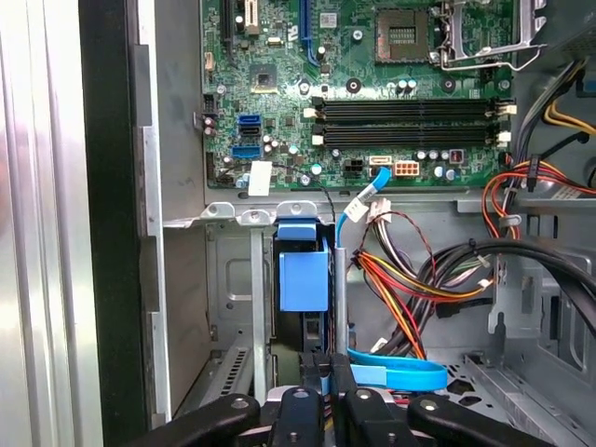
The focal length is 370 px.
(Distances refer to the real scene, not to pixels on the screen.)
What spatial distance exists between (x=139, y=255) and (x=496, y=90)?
289 millimetres

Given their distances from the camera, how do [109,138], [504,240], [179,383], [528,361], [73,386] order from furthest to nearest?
[73,386]
[528,361]
[504,240]
[179,383]
[109,138]

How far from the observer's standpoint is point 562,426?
8.84 inches

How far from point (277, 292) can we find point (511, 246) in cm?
17.2

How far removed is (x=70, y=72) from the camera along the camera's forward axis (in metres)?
0.311

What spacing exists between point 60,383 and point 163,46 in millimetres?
308

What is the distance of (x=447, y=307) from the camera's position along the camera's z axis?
12.38 inches

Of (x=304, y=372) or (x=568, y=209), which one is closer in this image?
(x=304, y=372)

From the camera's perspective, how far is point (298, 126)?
0.294 metres

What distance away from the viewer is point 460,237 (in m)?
0.310

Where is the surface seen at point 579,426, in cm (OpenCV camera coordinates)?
(17.3, 12.1, 22.4)

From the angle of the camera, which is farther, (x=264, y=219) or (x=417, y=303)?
(x=417, y=303)

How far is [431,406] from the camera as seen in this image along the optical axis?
103mm

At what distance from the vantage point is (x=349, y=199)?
12.04 inches

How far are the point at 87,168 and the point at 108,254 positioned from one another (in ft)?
0.115

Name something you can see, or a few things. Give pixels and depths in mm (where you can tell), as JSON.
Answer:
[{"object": "flat blue cable", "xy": [399, 374]}, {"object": "green board", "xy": [372, 93], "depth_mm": 292}, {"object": "disk", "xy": [304, 280], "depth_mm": 162}]

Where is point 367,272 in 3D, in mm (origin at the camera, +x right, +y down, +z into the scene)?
(50, 31, 264)

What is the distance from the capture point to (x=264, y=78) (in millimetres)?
292
